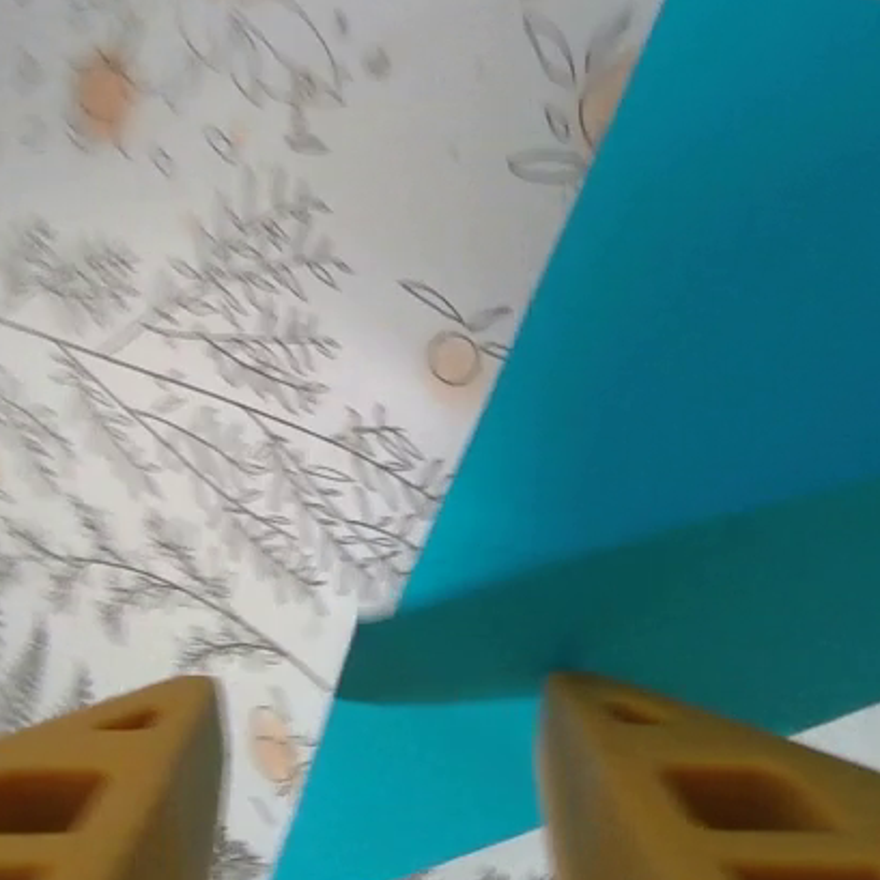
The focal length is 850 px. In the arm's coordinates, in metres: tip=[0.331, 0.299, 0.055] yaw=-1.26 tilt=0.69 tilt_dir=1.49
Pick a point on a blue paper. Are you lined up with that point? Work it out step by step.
Blue paper: pixel (799, 300)
Spot straight below the gripper: (550, 590)
Error right in the picture ≈ 0.032 m
Error up in the picture ≈ 0.045 m
Picture right, in the arm's axes = (cos(yaw), sin(yaw)) = (cos(-1.26), sin(-1.26)) = (0.306, -0.952)
Picture up, in the arm's axes = (-sin(yaw), cos(yaw)) = (0.952, 0.306)
Move = error right × picture right + error up × picture up = 0.032 × (0.306, -0.952) + 0.045 × (0.952, 0.306) = (0.053, -0.017) m
New position = tip + move = (0.331, 0.299) + (0.053, -0.017) = (0.384, 0.282) m
Distance to move = √(0.053² + (-0.017)²) = 0.056 m
Lined up (within 0.02 m)? 0.056 ≥ 0.02, so no
